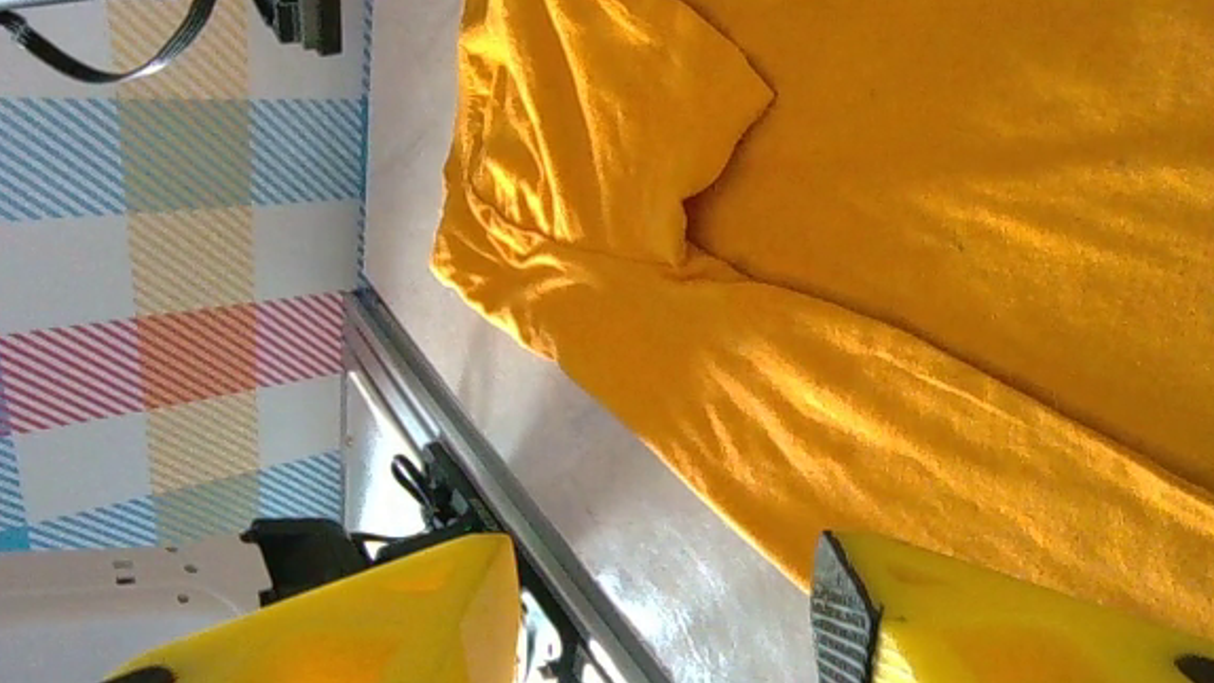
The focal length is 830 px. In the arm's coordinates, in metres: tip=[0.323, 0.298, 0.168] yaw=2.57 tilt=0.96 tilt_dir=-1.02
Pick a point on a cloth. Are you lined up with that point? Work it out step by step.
Cloth: pixel (895, 153)
Spot straight below the gripper: (1202, 371)
Gap right in the image ≈ -0.084 m
Gap up in the image ≈ 0.051 m
Image right, in the arm's axes = (cos(yaw), sin(yaw)) = (cos(2.57), sin(2.57)) = (-0.841, 0.541)
Image up, in the arm's axes = (-sin(yaw), cos(yaw)) = (-0.541, -0.841)
Move = gap right × image right + gap up × image up = -0.084 × (-0.841, 0.541) + 0.051 × (-0.541, -0.841) = (0.043, -0.088) m
Target = tip + move = (0.323, 0.298) + (0.043, -0.088) = (0.366, 0.210) m
Distance to move = √(0.043² + (-0.088)²) = 0.098 m
Lined up (within 0.02 m)? 0.098 ≥ 0.02, so no
